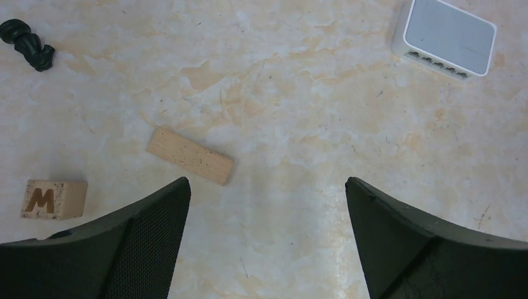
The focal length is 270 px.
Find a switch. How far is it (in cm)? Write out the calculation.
Location: (445, 37)
Endpoints: (398, 19), (492, 57)
Size in pixels = sqrt((492 - 398)**2 + (57 - 19)**2) = 101 px
Actual size ~ 11.0 cm
Distance from the camera = focal length * actual size / size in pixels = 270 * 11.0 / 101 = 29.4 cm
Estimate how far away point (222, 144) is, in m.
0.26
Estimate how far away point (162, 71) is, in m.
0.26
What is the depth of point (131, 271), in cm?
8.5
